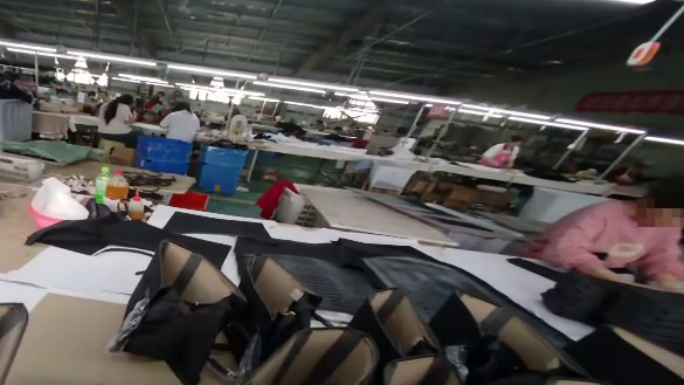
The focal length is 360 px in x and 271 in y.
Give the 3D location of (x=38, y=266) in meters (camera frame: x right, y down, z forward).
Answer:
(-0.762, 0.237, 0.731)

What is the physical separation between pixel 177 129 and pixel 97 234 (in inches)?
165.94

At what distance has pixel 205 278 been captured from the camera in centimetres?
65.6

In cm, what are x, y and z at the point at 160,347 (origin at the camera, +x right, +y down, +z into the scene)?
(-27.0, 33.3, 50.4)

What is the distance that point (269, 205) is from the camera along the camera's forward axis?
2.919 metres

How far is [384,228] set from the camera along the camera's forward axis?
6.973 feet

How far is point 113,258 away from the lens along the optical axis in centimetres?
91.9

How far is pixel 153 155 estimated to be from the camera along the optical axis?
3758mm

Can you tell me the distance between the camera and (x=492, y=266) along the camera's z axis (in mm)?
2064

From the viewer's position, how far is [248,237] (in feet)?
4.703

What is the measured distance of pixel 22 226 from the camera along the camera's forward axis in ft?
3.021

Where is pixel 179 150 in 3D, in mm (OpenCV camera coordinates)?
(-1772, -723, 4078)

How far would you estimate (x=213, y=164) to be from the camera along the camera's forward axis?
424.3 cm
